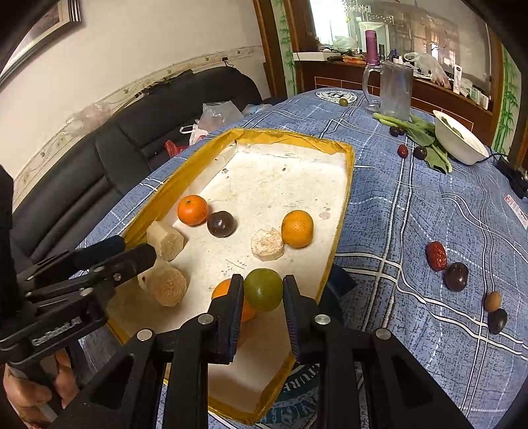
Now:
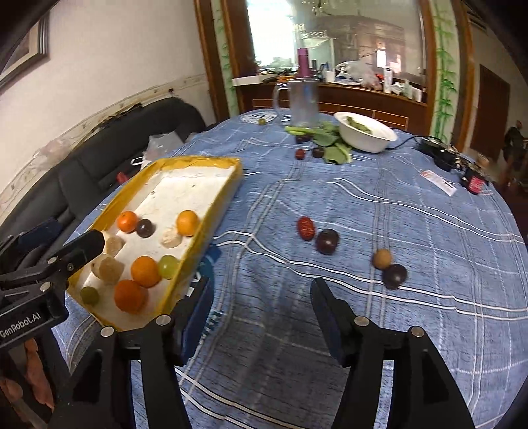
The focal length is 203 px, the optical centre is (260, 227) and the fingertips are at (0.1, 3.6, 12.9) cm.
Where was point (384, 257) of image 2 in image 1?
[495, 300]
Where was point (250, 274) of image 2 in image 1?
[403, 324]
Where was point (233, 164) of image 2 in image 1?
[342, 151]
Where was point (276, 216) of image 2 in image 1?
[411, 236]
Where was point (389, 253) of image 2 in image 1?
[499, 296]
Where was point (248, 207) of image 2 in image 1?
[385, 221]
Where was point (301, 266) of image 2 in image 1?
[435, 306]
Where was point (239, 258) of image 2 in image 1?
[392, 303]
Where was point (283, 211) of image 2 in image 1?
[415, 230]
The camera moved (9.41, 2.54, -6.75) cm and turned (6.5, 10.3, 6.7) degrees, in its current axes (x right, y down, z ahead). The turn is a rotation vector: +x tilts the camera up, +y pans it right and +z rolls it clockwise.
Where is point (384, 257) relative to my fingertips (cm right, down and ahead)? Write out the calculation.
Same point in image 1: (495, 300)
Lens distortion: too large to triangulate
Depth by eye ≈ 17.7 cm
Right of the camera ≈ 12.6 cm
Down from the camera ≈ 3.0 cm
Offset = (right, down, depth) - fingertips = (12.6, 3.0, 17.7) - (0.1, 3.6, 12.9) = (12.5, -0.6, 4.8) cm
Would closing now pinch that exact spot? no
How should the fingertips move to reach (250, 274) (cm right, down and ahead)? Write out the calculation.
Same point in image 1: (403, 324)
Lens distortion: too large to triangulate
Depth by eye ≈ 17.7 cm
Right of the camera = (x - centre x) * depth / focal length = (250 - 260) * 17.7 / 203 = -0.9 cm
Down from the camera = (y - centre y) * depth / focal length = (274 - 227) * 17.7 / 203 = 4.1 cm
Offset = (right, down, depth) - fingertips = (-0.9, 4.1, 17.7) - (0.1, 3.6, 12.9) = (-1.0, 0.5, 4.8) cm
Would closing now pinch that exact spot? no
